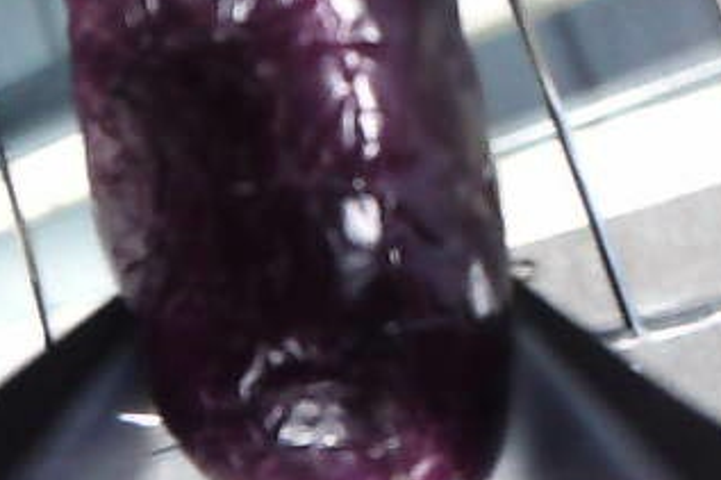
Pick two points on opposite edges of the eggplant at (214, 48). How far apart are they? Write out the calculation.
Real size ~ 3.9 cm
Edge pixels: (73, 75), (456, 4)
Size in the image = sqrt((456 - 73)**2 + (75 - 4)**2) = 390 px
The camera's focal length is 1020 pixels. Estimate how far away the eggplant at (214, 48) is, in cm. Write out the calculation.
Depth = focal length * real size / size in the image = 1020 * 3.9 / 390 = 10.2 cm
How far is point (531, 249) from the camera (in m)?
0.203
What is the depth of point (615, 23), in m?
0.167
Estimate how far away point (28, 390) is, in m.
0.096
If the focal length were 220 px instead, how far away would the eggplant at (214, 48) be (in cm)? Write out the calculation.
Depth = focal length * real size / size in the image = 220 * 3.9 / 390 = 2.2 cm
